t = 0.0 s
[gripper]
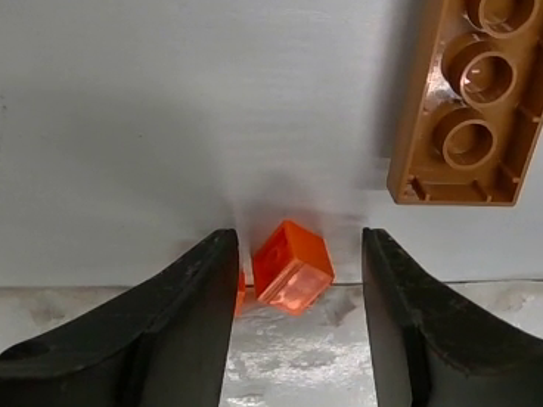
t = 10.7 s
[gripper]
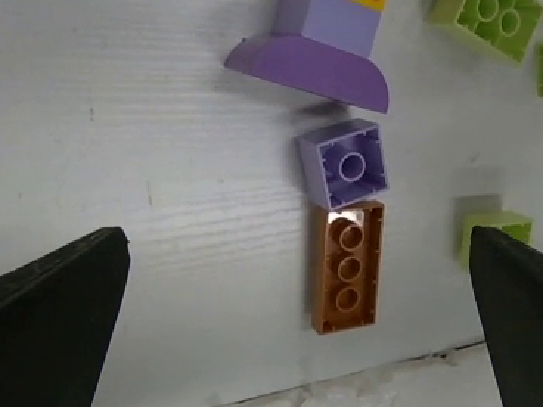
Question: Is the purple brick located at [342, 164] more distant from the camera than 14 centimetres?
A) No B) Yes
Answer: B

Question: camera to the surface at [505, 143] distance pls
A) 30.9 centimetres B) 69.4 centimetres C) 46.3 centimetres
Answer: A

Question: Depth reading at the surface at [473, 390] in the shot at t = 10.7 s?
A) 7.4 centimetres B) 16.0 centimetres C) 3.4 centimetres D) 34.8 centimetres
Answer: D

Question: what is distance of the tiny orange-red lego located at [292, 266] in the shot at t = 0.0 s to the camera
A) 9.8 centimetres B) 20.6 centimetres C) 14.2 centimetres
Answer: C

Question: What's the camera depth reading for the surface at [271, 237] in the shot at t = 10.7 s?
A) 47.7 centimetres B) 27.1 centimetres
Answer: B

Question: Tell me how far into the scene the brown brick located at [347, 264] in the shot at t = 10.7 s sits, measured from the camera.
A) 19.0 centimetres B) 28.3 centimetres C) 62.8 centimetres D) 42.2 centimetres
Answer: B

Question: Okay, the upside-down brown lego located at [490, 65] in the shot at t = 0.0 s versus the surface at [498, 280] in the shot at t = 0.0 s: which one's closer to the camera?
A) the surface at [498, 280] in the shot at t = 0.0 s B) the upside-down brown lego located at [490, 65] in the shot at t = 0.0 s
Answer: B

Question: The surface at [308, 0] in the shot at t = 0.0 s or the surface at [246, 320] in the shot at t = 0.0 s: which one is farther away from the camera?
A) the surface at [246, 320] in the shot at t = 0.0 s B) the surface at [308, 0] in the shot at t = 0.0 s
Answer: A

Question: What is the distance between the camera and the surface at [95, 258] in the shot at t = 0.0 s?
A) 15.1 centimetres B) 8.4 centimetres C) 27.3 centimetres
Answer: A

